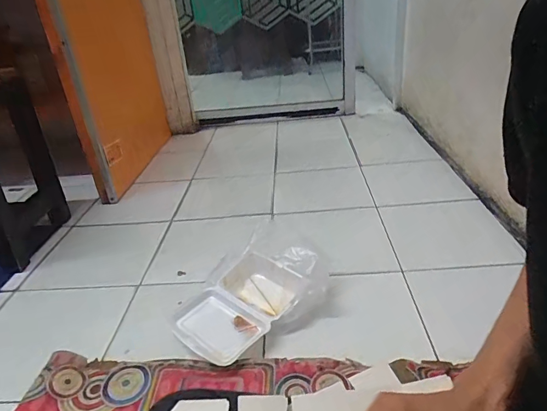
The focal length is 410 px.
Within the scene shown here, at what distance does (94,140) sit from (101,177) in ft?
0.51

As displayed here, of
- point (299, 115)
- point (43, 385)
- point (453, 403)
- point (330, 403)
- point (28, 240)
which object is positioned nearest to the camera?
point (453, 403)

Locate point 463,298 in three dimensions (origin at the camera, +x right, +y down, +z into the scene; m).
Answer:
(0.372, 0.182, 0.807)

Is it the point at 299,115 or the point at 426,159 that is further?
the point at 299,115

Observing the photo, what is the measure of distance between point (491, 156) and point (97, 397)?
1131 mm

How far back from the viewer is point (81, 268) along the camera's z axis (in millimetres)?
1146

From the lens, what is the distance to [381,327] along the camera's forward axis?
2.591ft

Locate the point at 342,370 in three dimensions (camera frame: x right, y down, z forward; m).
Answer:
(0.115, 0.274, 0.686)

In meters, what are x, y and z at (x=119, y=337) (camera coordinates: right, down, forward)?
(-0.304, 0.259, 0.814)

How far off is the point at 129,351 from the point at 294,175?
2.592ft

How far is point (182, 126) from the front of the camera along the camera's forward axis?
1.93 metres

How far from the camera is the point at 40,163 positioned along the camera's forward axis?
115.9 centimetres

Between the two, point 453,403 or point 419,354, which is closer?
point 453,403

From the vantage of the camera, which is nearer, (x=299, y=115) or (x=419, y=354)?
(x=419, y=354)

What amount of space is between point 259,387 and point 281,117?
1.53 meters

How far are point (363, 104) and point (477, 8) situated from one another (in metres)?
1.01

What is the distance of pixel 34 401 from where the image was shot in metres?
0.67

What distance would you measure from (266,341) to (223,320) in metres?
0.10

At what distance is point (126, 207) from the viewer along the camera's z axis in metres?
1.39

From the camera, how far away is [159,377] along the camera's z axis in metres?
0.70

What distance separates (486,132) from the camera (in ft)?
3.85

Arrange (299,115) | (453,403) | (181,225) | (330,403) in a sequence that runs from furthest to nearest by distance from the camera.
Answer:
(299,115) → (181,225) → (330,403) → (453,403)

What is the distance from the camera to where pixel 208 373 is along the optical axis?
0.71 m
